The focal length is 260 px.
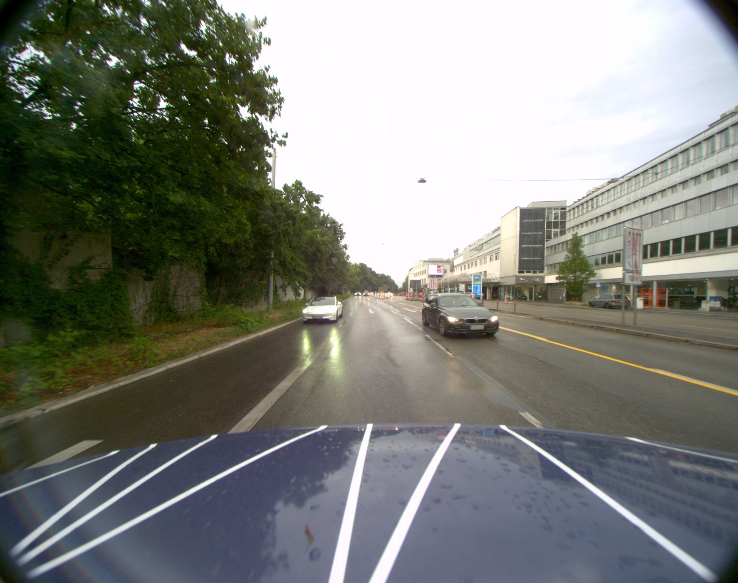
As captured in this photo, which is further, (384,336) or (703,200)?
(703,200)

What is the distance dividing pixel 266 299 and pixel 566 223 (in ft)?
189

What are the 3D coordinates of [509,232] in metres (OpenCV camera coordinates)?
(30.07, -13.36, 56.19)

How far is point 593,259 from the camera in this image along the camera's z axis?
145 ft

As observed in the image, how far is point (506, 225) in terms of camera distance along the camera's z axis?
57332 millimetres

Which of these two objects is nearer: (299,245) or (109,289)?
(109,289)

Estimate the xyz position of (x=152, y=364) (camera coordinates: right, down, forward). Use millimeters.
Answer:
(-5083, 1626, 6040)

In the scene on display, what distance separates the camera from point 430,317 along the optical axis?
10.3m

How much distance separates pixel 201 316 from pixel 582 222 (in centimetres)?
5918

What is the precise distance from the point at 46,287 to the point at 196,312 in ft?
18.0

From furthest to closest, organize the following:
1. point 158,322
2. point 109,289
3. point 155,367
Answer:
point 158,322 > point 109,289 > point 155,367

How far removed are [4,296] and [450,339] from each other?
11392mm

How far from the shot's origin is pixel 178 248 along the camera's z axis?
6.86 m

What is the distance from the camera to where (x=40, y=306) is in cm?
609

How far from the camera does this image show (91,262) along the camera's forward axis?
23.0 ft

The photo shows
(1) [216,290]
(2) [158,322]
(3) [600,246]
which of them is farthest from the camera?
(3) [600,246]

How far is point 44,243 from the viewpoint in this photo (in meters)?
5.57

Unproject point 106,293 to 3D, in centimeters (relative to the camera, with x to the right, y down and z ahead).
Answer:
(-725, -3, 711)

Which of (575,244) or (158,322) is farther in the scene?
(575,244)

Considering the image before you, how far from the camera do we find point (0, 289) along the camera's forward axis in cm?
584

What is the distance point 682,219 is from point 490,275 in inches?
1673

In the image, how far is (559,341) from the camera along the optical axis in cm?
825

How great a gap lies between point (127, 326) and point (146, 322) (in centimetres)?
355
